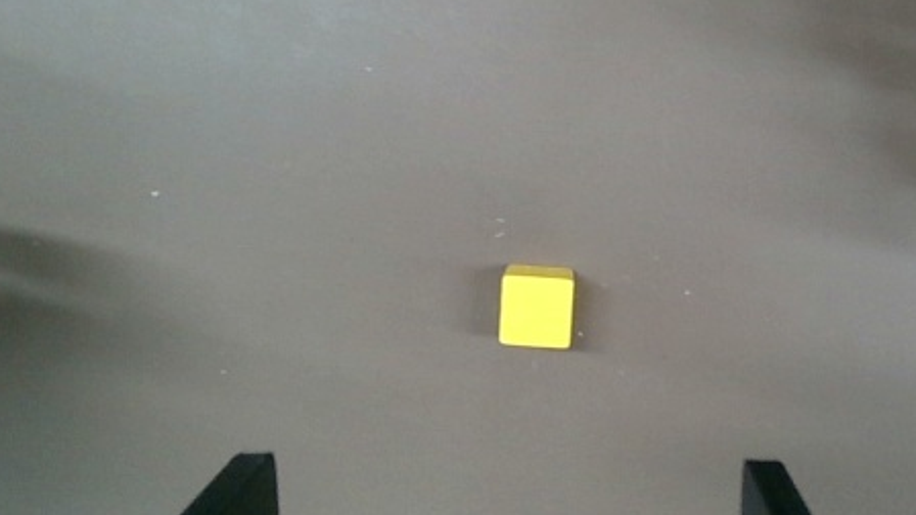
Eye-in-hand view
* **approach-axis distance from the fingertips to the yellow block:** 39 centimeters
